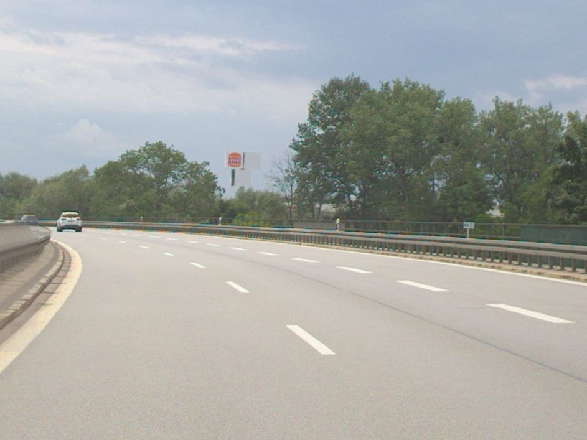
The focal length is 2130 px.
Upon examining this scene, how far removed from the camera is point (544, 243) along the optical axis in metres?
56.2

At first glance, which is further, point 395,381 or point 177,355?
point 177,355

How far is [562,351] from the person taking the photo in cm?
2279

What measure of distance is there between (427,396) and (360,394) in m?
0.58

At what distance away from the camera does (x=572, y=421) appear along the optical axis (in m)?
15.1

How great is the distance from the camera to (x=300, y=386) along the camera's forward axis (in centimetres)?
1813

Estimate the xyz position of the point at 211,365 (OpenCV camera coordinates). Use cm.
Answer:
(-78, 137, 2023)

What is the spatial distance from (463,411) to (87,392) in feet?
10.9

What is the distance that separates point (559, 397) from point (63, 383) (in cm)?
424

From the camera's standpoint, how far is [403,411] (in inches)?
619

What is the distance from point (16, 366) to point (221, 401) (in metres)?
3.90

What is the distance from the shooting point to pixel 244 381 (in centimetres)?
1848

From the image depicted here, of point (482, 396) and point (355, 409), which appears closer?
point (355, 409)

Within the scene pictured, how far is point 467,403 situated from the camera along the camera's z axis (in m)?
16.7

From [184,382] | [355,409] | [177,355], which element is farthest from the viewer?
[177,355]

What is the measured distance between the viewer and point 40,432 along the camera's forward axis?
14.3m

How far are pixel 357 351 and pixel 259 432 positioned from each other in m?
8.29

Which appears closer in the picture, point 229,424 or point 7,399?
point 229,424

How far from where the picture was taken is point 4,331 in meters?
24.9

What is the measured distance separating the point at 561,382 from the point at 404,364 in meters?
2.26

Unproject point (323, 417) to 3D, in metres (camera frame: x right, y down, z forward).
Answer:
(0.22, 1.42, 15.42)

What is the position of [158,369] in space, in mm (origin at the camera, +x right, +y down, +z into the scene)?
(-1262, 1388, 19867)

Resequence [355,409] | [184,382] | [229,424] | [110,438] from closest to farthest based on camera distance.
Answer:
[110,438]
[229,424]
[355,409]
[184,382]
